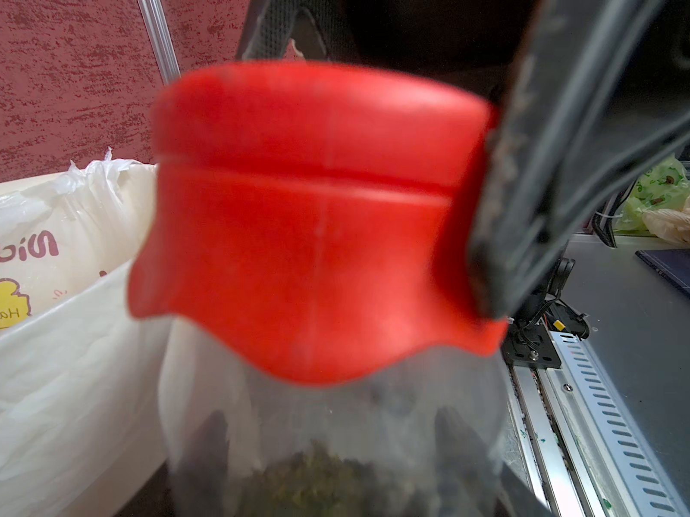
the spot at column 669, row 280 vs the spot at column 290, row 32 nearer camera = the spot at column 290, row 32
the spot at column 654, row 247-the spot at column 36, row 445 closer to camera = the spot at column 36, row 445
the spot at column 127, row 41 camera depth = 59.6 centimeters
